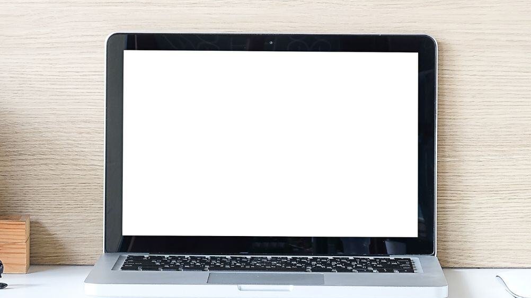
The estimated depth of pixel (434, 223) from the camera is 0.973 metres.
Pixel (434, 55) sits 0.977 metres from the camera.
Relative to the camera, the laptop keyboard at pixel (268, 262) sits at a depth of 0.946 metres.
